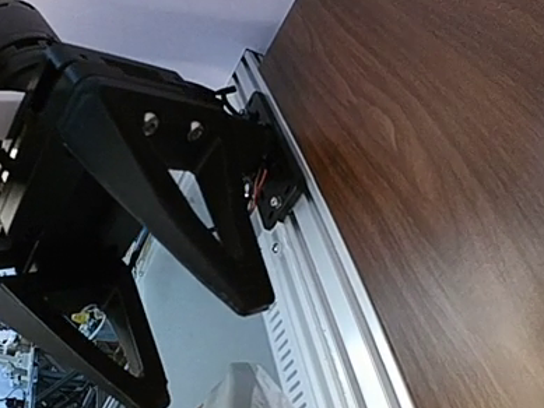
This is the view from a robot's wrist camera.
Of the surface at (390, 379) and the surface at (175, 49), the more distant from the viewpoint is the surface at (175, 49).
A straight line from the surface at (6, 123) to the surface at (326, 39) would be 41.1 cm long.
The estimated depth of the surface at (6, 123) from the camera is 14.1 cm.
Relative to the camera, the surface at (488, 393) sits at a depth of 23.8 cm.
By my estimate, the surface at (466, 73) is 31.3 cm from the camera.
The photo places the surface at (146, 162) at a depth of 12.7 cm.
